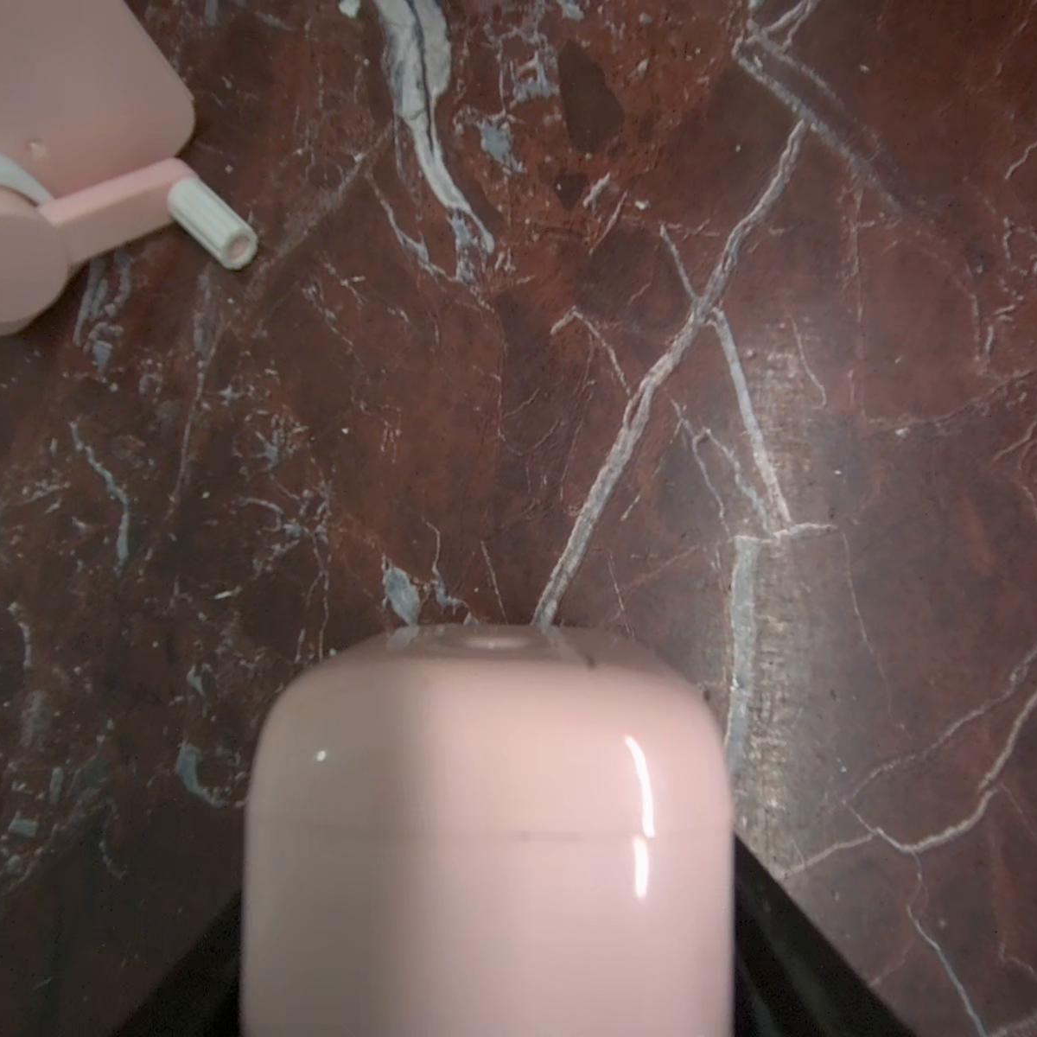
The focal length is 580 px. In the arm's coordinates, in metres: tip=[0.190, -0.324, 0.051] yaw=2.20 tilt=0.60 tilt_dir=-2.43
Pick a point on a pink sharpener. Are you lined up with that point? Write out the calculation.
Pink sharpener: at (486, 854)
Spot straight below the gripper: (507, 843)
Gap right in the picture ≈ 0.000 m
Gap up in the picture ≈ 0.014 m
Picture right, in the arm's axes = (cos(yaw), sin(yaw)) = (cos(2.20), sin(2.20)) = (-0.589, 0.808)
Picture up, in the arm's axes = (-sin(yaw), cos(yaw)) = (-0.808, -0.589)
Move = gap right × picture right + gap up × picture up = 0.000 × (-0.589, 0.808) + 0.014 × (-0.808, -0.589) = (-0.011, -0.008) m
Goal = tip + move = (0.190, -0.324) + (-0.011, -0.008) = (0.179, -0.332) m
Distance to move = √((-0.011)² + (-0.008)²) = 0.014 m
Lined up (within 0.02 m)? 0.014 < 0.02, so yes
